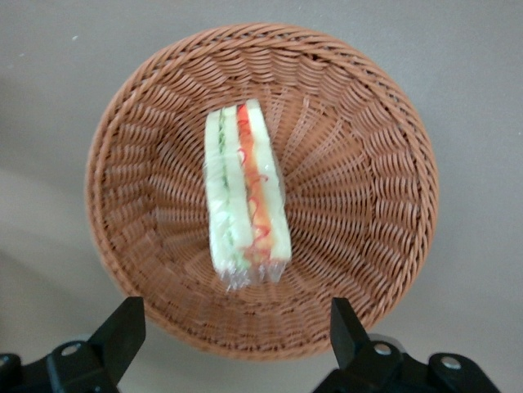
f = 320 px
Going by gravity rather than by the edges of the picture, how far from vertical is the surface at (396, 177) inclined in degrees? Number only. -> 31
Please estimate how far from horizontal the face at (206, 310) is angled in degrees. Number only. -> 59
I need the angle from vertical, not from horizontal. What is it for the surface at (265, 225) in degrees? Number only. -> 41
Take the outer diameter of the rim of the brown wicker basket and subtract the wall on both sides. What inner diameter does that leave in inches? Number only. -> 10.8
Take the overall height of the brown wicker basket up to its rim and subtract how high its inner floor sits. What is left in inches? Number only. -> 1.8
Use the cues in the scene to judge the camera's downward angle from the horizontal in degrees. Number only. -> 74
